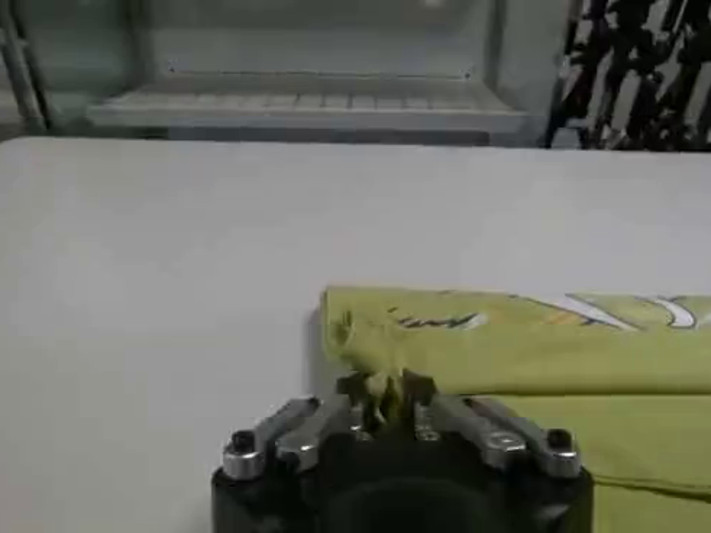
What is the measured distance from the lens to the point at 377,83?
4.052 feet

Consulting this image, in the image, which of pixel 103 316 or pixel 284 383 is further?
pixel 103 316

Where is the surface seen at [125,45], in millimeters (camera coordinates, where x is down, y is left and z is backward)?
(-575, 600, -1245)

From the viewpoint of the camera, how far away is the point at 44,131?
0.908 metres

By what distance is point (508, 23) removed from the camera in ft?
3.976

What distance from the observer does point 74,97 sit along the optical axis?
101.0cm

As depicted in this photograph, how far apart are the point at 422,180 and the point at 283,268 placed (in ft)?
0.676

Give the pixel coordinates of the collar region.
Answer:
[364, 339]

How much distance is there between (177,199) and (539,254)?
30.5 centimetres

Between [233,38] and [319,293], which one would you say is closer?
[319,293]

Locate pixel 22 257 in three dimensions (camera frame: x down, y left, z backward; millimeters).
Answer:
(-6, 232, -331)

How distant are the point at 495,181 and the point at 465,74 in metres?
0.960

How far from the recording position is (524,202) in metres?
0.432

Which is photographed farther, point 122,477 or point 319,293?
point 319,293

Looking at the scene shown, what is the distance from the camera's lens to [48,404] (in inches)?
8.53

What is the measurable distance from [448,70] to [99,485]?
1336 millimetres

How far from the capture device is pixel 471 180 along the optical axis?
47.6 centimetres

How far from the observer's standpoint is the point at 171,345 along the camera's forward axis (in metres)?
0.255
